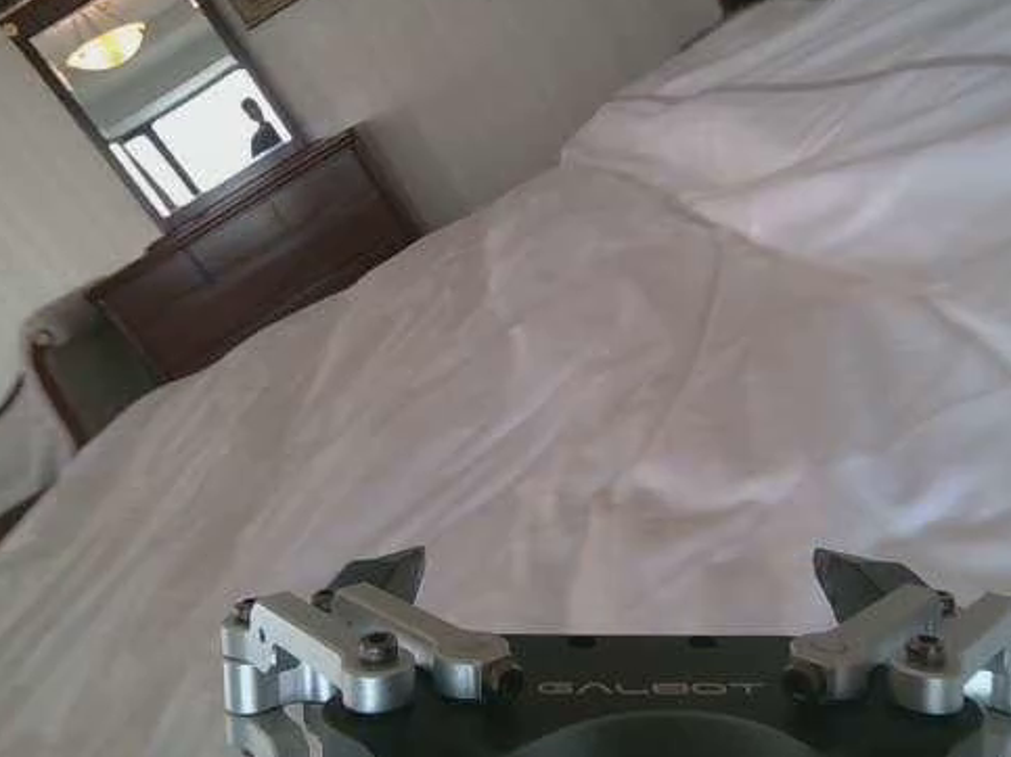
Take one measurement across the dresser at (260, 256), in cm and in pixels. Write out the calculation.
Physical size ≈ 113.2 cm
Opposite edges: (129, 341), (382, 178)
Size in the image = sqrt((382 - 129)^2 + (341 - 178)^2) = 301 px
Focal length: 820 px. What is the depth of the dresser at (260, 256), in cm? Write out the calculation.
Depth = focal length * physical size / size in the image = 820 * 113.2 / 301 = 308.4 cm
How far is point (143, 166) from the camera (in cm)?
326.9
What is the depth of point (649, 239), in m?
0.869
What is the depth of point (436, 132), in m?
3.470
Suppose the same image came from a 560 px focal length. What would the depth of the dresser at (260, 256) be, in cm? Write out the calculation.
Depth = focal length * physical size / size in the image = 560 * 113.2 / 301 = 210.6 cm
